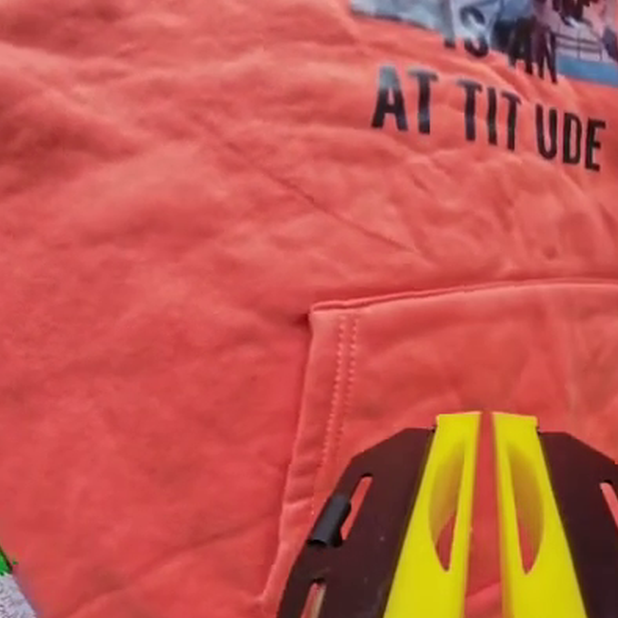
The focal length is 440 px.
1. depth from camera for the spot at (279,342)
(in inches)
Around 9.7 inches
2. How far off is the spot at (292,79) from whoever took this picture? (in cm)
Around 25.4 centimeters
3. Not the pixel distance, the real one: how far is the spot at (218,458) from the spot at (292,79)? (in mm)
Around 215 millimeters
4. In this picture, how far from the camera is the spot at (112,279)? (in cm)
Around 22.5 centimeters
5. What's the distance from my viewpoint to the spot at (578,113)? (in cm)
Around 31.0 centimeters
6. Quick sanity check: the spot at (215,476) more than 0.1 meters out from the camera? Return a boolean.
True
